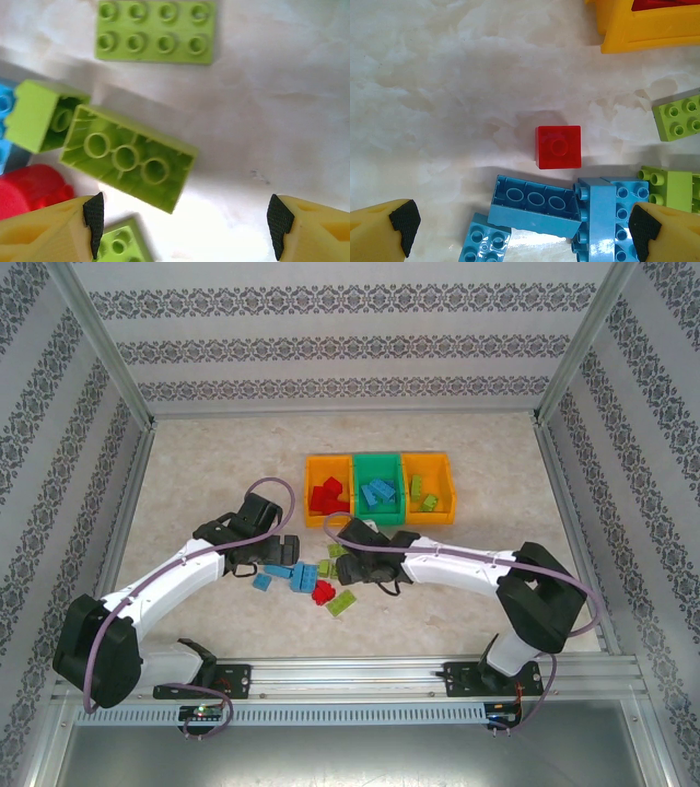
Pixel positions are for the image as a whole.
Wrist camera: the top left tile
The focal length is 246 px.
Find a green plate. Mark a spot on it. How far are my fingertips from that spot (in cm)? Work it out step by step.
Where the fingertips would meet: at (185, 207), depth ≈ 9.3 cm
Green plate: at (157, 31), depth ≈ 12.7 cm
Ahead = object depth − fingertip depth = 12.7 − 9.3 = 3.4 cm
Right of the fingertips ≈ -1.4 cm
Down from the fingertips ≈ -7.9 cm
Straight-line distance = √(ahead² + right² + down²) = √(3.4² + (-1.4)² + (-7.9)²) = 8.7 cm
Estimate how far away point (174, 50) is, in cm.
12.6
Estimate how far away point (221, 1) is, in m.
0.133
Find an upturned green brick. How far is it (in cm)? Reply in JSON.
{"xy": [128, 157], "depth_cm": 12.5}
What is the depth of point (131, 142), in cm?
12.3
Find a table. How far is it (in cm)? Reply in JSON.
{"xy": [308, 106], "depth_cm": 12.9}
